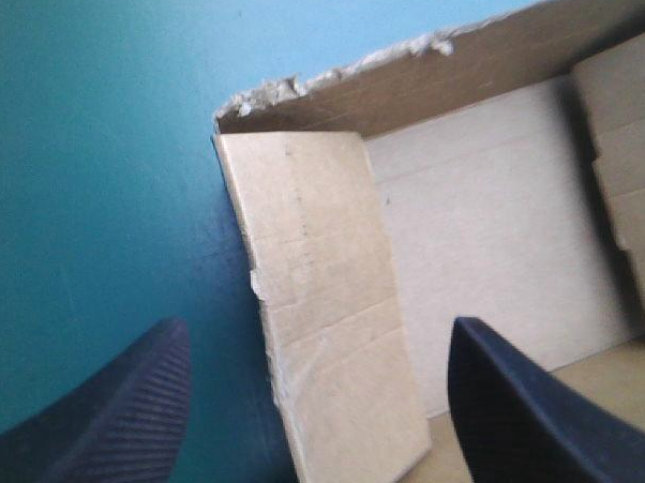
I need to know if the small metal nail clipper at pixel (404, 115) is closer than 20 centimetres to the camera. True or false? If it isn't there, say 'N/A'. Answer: N/A
Any idea how far the box at pixel (483, 223) is from the spot at pixel (464, 248) (centimeters)? Use a full sentence. If it isn't there, say 'N/A'. Answer: The actual distance between the box at pixel (483, 223) and the spot at pixel (464, 248) is close to 2.1 centimetres.
How much distance separates the camera from the spot at pixel (241, 284) (centimeters)? Use a full sentence. Answer: The camera is separated from the spot at pixel (241, 284) by 31.5 centimetres.
